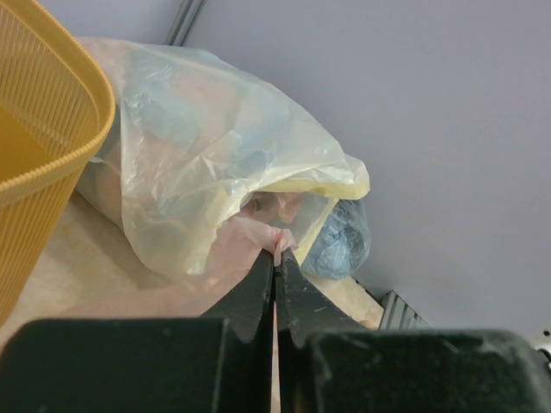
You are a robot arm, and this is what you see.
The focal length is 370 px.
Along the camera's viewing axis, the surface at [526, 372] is 3cm out.
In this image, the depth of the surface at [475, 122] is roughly 64cm.
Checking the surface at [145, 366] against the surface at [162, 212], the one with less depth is the surface at [145, 366].
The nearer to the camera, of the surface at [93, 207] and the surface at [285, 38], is the surface at [93, 207].
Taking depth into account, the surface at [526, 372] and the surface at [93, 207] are 59cm apart.
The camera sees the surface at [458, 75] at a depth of 62cm.
